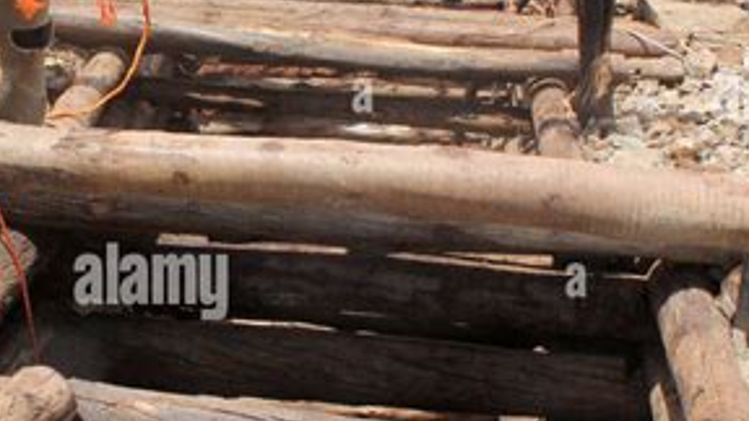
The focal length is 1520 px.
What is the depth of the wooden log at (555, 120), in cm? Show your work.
Edge pixels: (549, 81), (559, 158)
Physical size ≈ 33.3 cm
Apparent size = √((559 - 549)² + (158 - 81)²) = 78 px
Distance from the camera = focal length × physical size / apparent size = 1520 × 33.3 / 78 = 648.9 cm
